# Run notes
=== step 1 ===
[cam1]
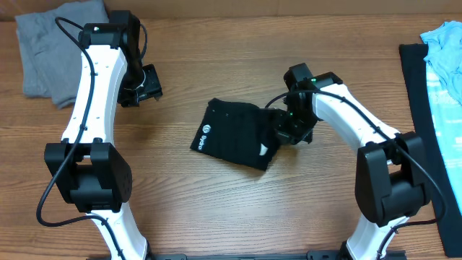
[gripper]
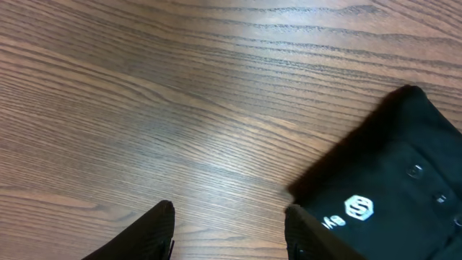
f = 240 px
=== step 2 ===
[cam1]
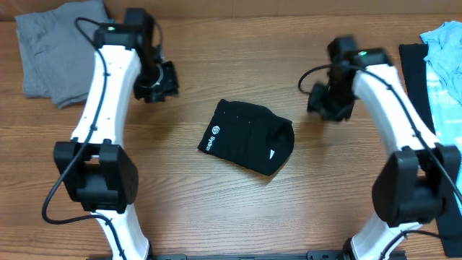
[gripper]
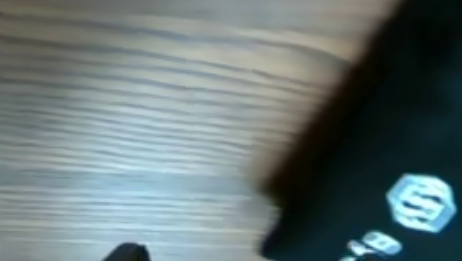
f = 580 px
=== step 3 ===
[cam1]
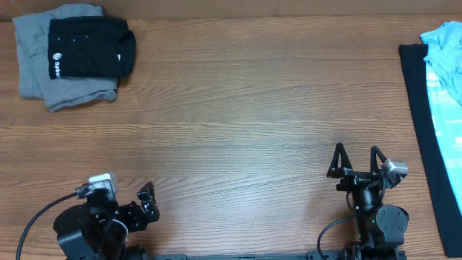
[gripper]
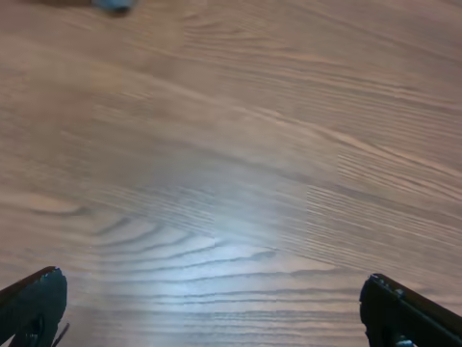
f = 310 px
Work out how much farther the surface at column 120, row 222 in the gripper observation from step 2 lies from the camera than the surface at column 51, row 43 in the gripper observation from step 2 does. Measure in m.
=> 0.048 metres
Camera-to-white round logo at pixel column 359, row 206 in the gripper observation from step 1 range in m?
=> 0.234 metres
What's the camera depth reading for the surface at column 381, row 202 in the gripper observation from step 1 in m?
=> 0.234 metres
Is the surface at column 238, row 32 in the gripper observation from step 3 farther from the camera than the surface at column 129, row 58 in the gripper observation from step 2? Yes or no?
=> Yes
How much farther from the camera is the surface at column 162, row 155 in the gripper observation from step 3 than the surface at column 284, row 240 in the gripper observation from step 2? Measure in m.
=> 0.067 metres
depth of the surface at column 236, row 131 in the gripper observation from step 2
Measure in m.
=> 0.259 metres
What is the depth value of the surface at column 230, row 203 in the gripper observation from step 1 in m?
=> 0.278 metres
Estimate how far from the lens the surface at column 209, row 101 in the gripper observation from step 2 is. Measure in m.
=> 0.249 metres
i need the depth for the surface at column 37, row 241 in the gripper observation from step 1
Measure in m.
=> 0.295 metres
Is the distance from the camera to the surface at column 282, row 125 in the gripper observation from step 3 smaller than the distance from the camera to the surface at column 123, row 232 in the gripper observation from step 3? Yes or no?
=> No
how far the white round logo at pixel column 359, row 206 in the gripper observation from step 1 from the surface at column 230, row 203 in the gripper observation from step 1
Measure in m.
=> 0.139 metres
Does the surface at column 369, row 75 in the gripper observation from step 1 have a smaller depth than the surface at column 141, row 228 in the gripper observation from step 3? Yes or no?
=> Yes
